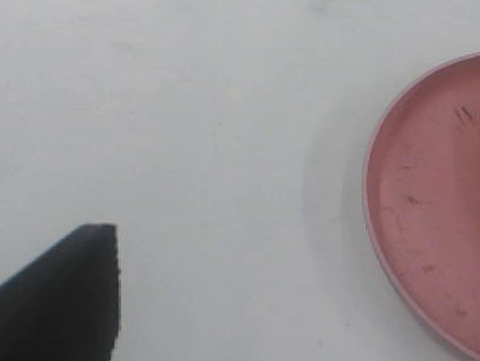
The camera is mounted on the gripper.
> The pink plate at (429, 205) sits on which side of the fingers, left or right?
right
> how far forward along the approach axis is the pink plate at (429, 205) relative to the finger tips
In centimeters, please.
23.3
